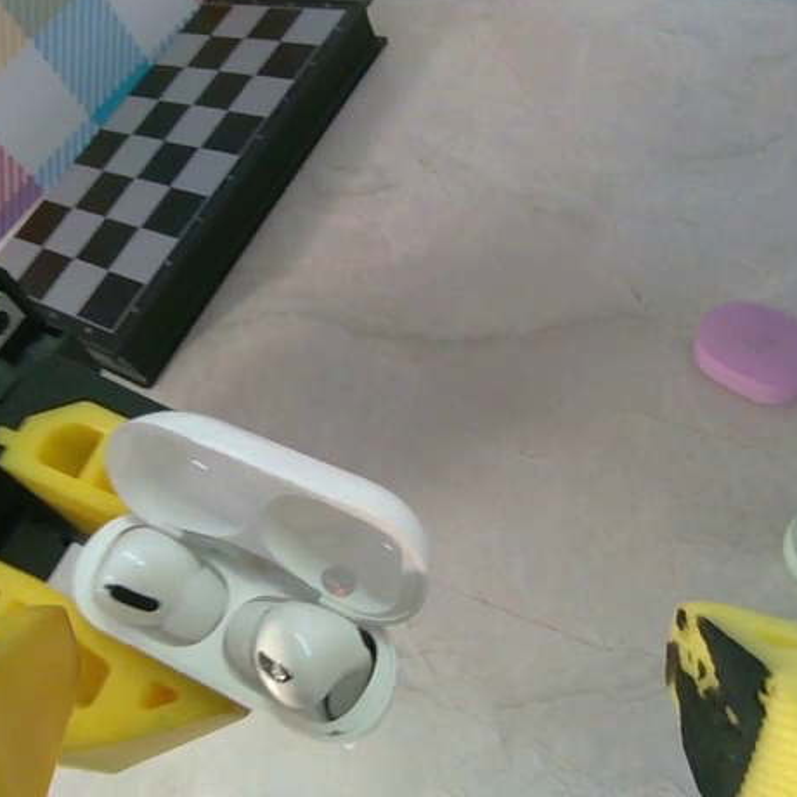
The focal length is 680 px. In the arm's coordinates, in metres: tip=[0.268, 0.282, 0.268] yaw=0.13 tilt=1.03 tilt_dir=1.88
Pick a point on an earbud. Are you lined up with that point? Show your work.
Earbud: at (153, 584)
Going straight down, the gripper lands at: (404, 664)
Offset right in the image ≈ -0.040 m
Offset up in the image ≈ 0.012 m
Image right, in the arm's axes = (cos(yaw), sin(yaw)) = (cos(0.13), sin(0.13)) = (0.992, 0.130)
Image up, in the arm's axes = (-sin(yaw), cos(yaw)) = (-0.130, 0.992)
Move = offset right × image right + offset up × image up = -0.040 × (0.992, 0.130) + 0.012 × (-0.130, 0.992) = (-0.041, 0.007) m
Goal = tip + move = (0.268, 0.282) + (-0.041, 0.007) = (0.227, 0.289) m
Length of the move = √((-0.041)² + 0.007²) = 0.042 m
Lined up (within 0.02 m)? 0.042 ≥ 0.02, so no
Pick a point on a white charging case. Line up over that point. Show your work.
White charging case: at (285, 524)
Going straight down, the gripper lands at: (404, 664)
Offset right in the image ≈ -0.015 m
Offset up in the image ≈ 0.019 m
Image right, in the arm's axes = (cos(yaw), sin(yaw)) = (cos(0.13), sin(0.13)) = (0.992, 0.130)
Image up, in the arm's axes = (-sin(yaw), cos(yaw)) = (-0.130, 0.992)
Move = offset right × image right + offset up × image up = -0.015 × (0.992, 0.130) + 0.019 × (-0.130, 0.992) = (-0.017, 0.017) m
Goal = tip + move = (0.268, 0.282) + (-0.017, 0.017) = (0.251, 0.299) m
Length of the move = √((-0.017)² + 0.017²) = 0.024 m
Already lined up (within 0.02 m)? 0.024 ≥ 0.02, so no
